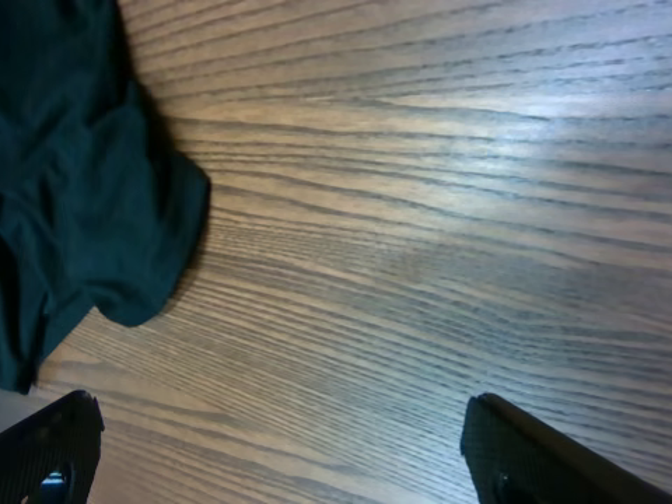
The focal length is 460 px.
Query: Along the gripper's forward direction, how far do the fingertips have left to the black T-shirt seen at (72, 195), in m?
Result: The black T-shirt seen at (72, 195) is 0.175 m ahead.
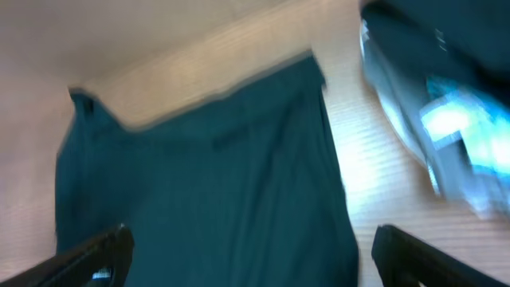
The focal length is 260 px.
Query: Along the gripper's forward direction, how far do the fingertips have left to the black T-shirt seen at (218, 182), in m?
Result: The black T-shirt seen at (218, 182) is 0.280 m ahead.
